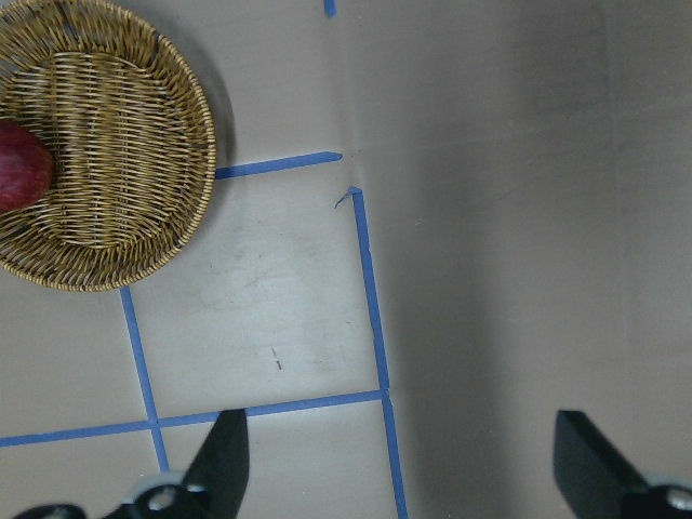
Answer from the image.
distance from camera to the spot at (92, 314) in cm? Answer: 48.7 cm
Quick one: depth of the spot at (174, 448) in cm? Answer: 50.7 cm
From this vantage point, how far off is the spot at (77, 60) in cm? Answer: 44.7 cm
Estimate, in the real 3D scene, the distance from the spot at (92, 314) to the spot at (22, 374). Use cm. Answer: 9.9 cm
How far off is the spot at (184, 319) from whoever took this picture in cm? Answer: 48.6 cm
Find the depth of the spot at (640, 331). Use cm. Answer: 47.9 cm
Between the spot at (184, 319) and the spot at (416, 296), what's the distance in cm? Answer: 22.6 cm
